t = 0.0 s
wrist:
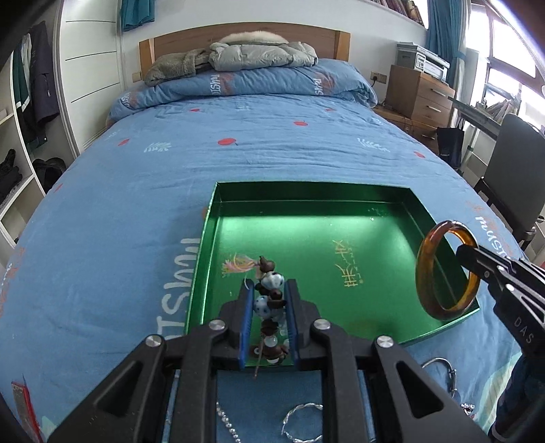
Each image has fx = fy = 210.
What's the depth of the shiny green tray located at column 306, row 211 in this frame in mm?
275

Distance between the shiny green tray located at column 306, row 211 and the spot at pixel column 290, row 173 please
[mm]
102

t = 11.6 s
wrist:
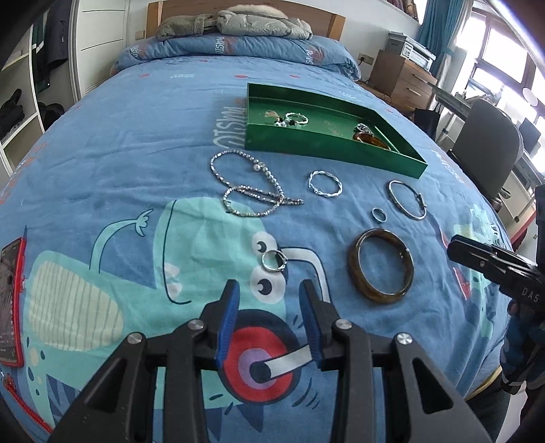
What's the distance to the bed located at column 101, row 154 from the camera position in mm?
207

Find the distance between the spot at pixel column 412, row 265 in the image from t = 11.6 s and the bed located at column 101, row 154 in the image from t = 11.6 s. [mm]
404

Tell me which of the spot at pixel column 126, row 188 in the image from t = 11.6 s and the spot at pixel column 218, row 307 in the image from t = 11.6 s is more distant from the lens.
spot at pixel column 126, row 188 in the image from t = 11.6 s

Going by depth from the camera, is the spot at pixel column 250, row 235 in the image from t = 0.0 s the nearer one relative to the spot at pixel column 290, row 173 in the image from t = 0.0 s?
Yes.

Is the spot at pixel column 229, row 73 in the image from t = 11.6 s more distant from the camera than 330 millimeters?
Yes.

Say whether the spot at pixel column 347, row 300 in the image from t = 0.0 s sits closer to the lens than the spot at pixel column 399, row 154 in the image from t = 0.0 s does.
Yes.

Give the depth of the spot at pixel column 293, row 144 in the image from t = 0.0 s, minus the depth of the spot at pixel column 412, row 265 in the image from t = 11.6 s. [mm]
269

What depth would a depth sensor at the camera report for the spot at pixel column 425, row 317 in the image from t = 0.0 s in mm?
166

